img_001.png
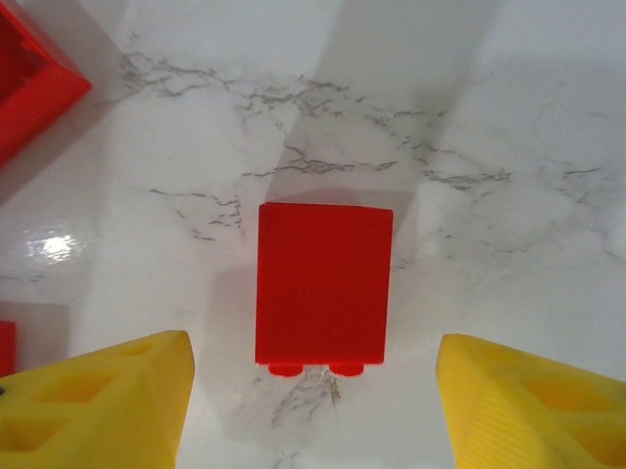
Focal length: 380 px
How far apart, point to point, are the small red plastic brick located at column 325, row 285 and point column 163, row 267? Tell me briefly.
Estimated: 56 millimetres.
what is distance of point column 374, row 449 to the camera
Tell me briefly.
130 millimetres from the camera.
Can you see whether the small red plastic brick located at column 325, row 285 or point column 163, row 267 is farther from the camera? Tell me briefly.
Probably point column 163, row 267.
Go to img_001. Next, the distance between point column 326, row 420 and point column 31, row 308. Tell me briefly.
It's about 99 millimetres.
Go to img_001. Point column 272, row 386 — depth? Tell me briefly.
Roughly 124 millimetres from the viewpoint.
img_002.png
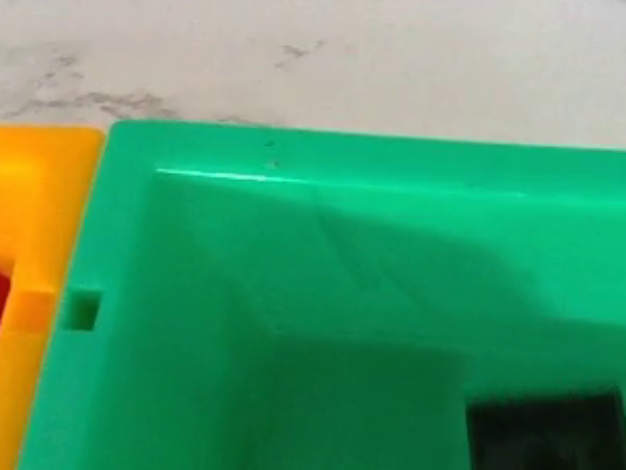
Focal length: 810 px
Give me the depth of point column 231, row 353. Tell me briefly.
178 millimetres.
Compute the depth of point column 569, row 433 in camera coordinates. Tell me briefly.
160 millimetres, roughly.
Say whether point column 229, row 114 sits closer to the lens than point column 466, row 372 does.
no
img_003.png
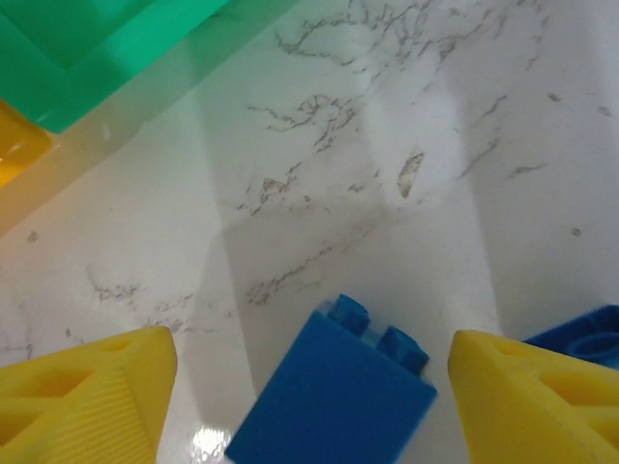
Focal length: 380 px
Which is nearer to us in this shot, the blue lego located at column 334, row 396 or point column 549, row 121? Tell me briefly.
Pretty sure it's the blue lego located at column 334, row 396.
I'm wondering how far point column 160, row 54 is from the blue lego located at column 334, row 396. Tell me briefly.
They're about 96 millimetres apart.
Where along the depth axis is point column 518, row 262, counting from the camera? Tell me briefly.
Close to 109 millimetres.
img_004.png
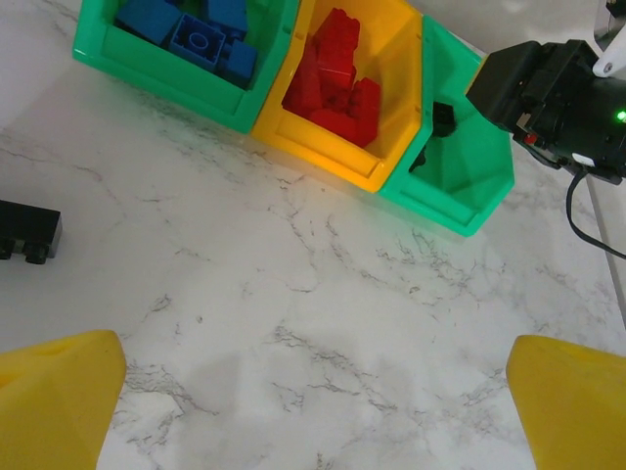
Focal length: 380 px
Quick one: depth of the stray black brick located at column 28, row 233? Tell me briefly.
Around 194 millimetres.
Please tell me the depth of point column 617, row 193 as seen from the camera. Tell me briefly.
About 625 millimetres.
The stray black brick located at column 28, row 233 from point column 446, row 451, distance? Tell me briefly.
It's about 347 millimetres.
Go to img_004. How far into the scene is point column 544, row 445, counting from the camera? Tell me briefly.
Approximately 81 millimetres.
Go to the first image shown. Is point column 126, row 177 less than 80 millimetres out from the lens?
no
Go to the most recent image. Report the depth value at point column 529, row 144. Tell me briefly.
Roughly 277 millimetres.
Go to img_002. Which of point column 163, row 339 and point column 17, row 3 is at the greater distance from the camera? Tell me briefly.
Point column 17, row 3 sits farther back.
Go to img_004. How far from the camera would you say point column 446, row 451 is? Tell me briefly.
Looks like 325 millimetres.
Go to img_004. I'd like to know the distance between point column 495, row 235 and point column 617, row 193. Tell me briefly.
Approximately 339 millimetres.
